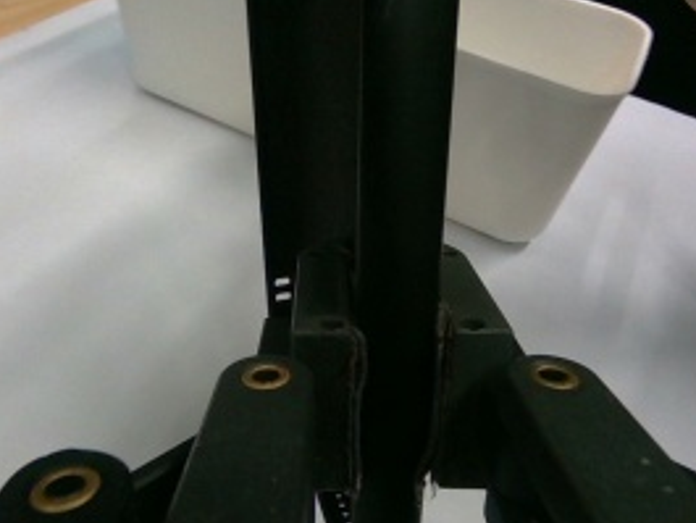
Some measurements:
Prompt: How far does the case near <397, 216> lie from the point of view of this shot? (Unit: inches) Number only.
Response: 2.9

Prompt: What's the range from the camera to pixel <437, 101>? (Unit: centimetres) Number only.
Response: 7.1

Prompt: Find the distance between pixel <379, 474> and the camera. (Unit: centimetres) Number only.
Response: 8.3

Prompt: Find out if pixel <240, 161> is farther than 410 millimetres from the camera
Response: No.

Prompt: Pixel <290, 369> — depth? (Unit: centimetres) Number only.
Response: 7.4

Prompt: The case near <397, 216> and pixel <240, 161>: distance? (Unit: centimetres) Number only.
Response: 25.9

